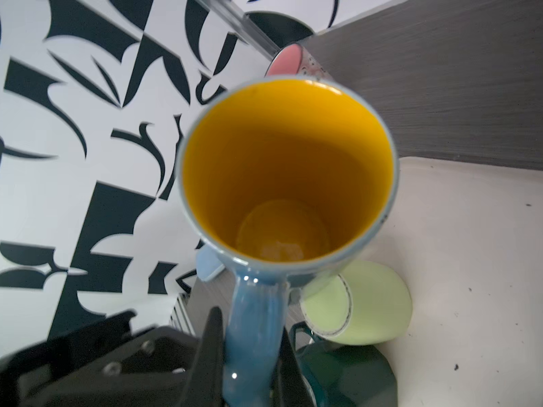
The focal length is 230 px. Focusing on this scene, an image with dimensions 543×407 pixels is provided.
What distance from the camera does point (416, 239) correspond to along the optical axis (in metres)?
0.261

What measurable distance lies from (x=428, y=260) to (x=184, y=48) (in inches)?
24.69

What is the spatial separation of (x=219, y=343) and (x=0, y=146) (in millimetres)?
619

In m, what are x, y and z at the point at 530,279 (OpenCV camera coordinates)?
(0.209, 0.058, 0.196)

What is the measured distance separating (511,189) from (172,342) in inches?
11.76

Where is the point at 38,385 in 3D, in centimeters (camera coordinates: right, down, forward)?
(-10.4, 7.6, 9.5)

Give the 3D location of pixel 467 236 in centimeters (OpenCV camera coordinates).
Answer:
(18.9, 3.0, 23.1)

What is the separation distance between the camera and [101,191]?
0.518 metres

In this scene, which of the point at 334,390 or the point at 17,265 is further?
the point at 17,265

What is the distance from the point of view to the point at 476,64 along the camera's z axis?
0.266 m

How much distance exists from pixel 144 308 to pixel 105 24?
26.01 inches

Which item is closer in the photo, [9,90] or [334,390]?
[334,390]

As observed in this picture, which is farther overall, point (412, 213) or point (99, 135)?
point (99, 135)

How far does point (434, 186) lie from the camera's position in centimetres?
26.2

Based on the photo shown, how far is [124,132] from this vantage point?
517 millimetres

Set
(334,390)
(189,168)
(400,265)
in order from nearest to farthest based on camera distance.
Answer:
(189,168) < (334,390) < (400,265)

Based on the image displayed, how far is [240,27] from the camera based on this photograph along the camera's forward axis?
1.930 ft

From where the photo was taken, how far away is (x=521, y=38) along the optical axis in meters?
0.243

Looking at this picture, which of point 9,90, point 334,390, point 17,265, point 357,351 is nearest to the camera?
point 334,390

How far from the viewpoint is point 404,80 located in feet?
1.061

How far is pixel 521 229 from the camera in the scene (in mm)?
207

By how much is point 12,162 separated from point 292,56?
55.8 centimetres

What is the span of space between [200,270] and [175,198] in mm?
205
